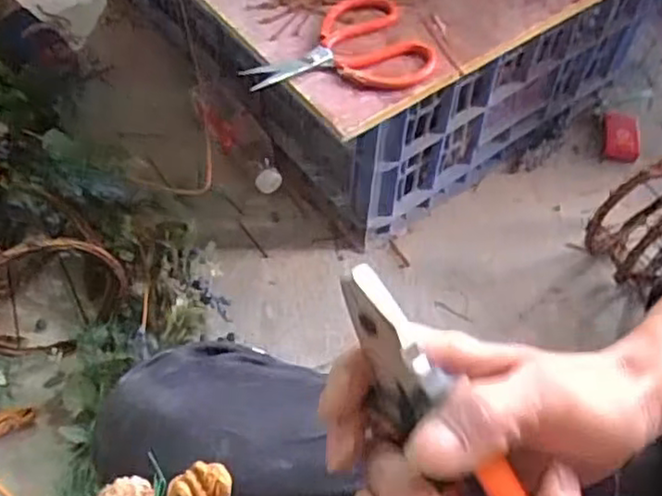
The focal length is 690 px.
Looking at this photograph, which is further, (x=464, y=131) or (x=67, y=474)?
(x=464, y=131)

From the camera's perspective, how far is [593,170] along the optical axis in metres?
1.20

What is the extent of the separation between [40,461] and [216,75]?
28.21 inches

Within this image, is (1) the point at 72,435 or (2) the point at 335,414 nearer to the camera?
(2) the point at 335,414

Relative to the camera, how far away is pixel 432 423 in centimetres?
26.2

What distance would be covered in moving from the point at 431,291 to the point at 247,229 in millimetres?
320

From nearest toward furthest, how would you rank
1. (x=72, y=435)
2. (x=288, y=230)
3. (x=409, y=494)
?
(x=409, y=494)
(x=72, y=435)
(x=288, y=230)

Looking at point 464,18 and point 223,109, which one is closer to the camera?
point 464,18

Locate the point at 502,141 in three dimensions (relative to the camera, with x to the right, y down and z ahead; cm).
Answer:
(28.9, -18.0, 116.4)

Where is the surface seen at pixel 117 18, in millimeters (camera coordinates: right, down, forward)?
(-433, -463, 1389)

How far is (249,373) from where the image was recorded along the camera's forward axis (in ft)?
1.35

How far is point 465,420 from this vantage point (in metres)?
0.26

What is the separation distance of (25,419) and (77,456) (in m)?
0.10

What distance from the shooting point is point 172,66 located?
128.6 cm

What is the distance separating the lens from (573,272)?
1.08 m

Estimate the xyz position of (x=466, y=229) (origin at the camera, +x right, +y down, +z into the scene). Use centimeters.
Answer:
(22.5, -3.1, 114.2)

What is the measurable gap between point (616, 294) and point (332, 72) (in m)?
0.62

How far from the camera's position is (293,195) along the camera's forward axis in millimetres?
1125

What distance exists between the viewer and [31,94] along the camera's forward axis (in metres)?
1.16

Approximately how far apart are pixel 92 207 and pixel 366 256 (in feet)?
1.37

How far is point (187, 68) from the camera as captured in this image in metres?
1.27

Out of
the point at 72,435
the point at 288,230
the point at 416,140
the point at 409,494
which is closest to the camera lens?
the point at 409,494

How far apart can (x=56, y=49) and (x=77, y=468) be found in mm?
823
